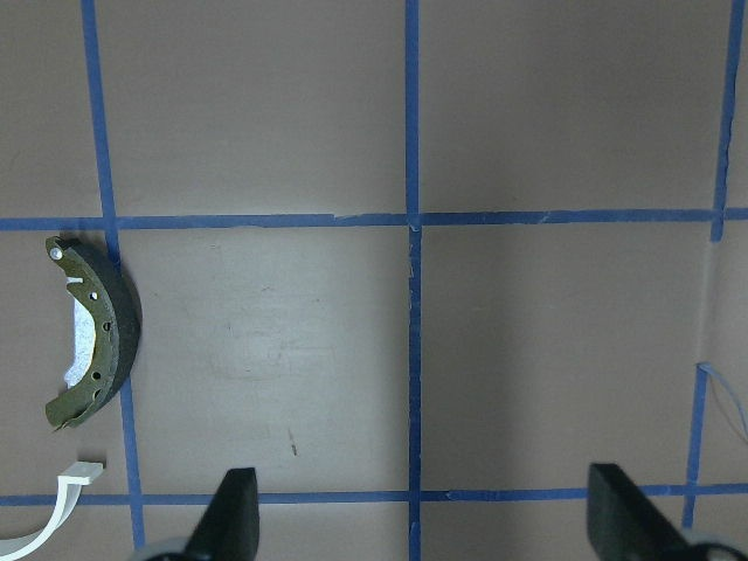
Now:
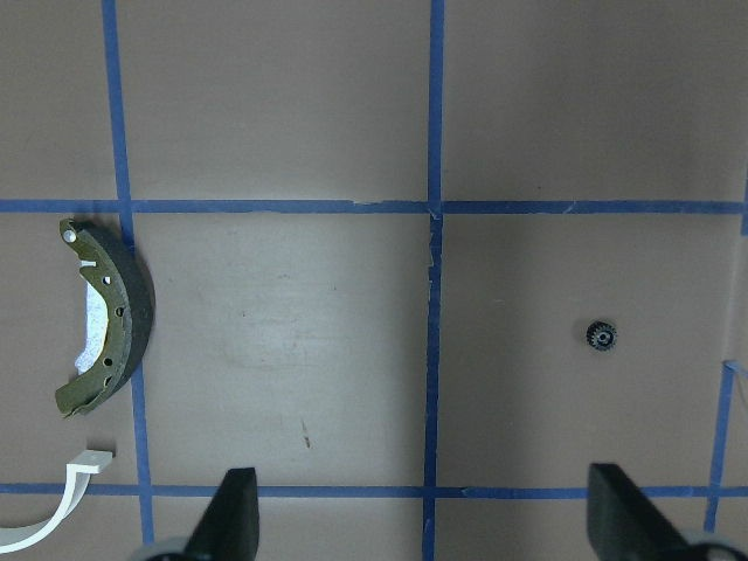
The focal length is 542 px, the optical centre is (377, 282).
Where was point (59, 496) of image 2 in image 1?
[50, 507]
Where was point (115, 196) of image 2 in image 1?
[100, 214]
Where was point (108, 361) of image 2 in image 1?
[96, 375]
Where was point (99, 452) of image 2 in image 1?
[90, 464]
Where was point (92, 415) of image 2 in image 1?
[82, 428]
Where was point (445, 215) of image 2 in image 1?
[424, 227]
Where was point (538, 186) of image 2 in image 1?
[513, 197]
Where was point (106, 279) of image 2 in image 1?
[93, 295]
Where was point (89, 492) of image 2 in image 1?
[80, 503]
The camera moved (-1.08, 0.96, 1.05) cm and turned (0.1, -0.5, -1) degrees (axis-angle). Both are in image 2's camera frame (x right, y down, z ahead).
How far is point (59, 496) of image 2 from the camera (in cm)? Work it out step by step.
Same point in image 1: (50, 507)
Lens distortion: small
Without the rotation = (50, 507) rotated by (-0.1, 0.5, 1) degrees = (52, 501)
Shift in x = 52 - 59 = -7 px, too small to triangulate
Estimated depth ≈ 46.3 cm
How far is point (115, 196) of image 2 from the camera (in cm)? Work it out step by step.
Same point in image 1: (100, 214)
Lens distortion: small
Without the rotation = (100, 214) rotated by (-0.1, 0.5, 1) degrees = (107, 210)
Shift in y = 210 - 196 = 14 px
Pixels from centre = 210 - 282 = -72 px
Depth = (focal length · move down - pixels from centre · move ahead) / shift = (542 · 0.96 - (-72) · 1.05) / 14 = (520.32 - (-75.6)) / 14 = 595.92 / 14 = 42.6 cm
